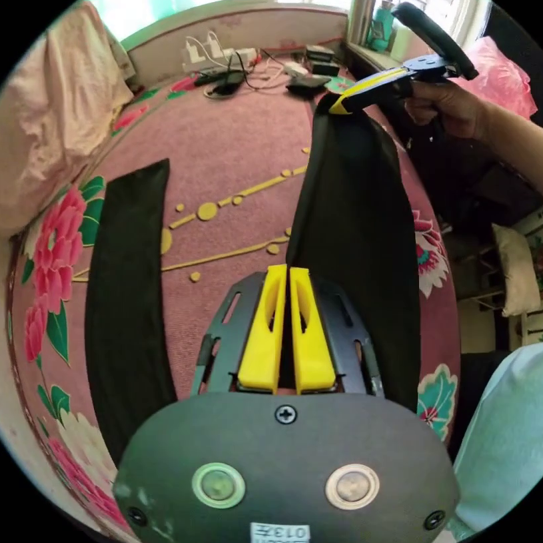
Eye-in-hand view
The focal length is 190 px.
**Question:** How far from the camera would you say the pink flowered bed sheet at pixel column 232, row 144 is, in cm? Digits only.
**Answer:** 34.9

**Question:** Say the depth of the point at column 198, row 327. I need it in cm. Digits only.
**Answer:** 27.1

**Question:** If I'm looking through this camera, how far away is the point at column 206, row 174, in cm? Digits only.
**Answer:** 33.5

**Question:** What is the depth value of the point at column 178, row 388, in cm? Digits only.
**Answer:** 25.0

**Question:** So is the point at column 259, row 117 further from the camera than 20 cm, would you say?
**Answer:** Yes

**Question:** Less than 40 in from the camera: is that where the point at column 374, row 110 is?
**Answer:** Yes

